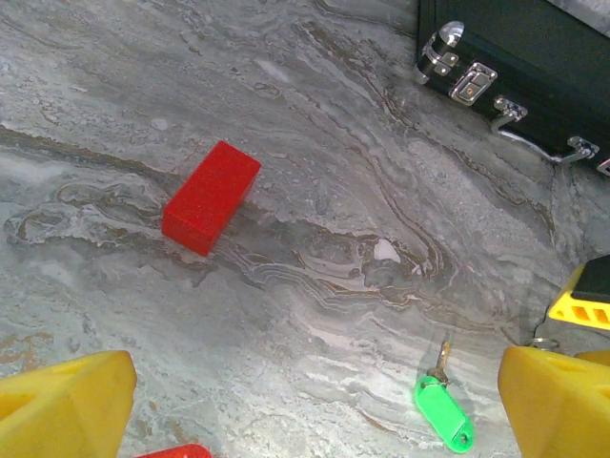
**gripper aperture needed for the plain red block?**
Approximately 1.2 inches

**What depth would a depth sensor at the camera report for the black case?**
Approximately 13.5 inches

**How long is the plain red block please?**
Approximately 2.6 inches

